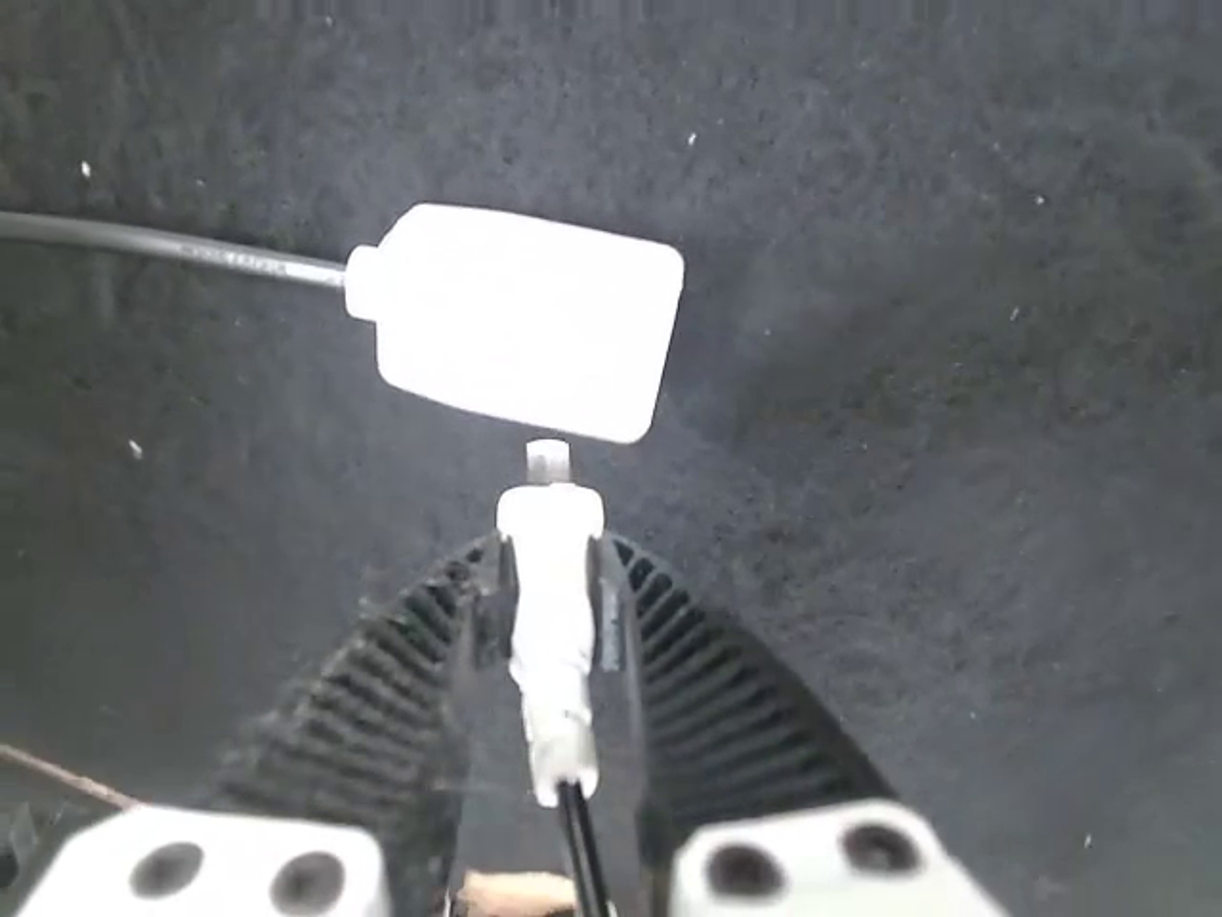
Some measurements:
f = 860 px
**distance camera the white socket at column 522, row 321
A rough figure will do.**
14 centimeters

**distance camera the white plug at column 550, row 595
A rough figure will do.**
12 centimeters

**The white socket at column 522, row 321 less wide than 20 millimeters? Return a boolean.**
false

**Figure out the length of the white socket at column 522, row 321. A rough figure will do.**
6 centimeters

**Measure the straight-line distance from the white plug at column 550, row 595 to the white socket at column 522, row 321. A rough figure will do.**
4 centimeters

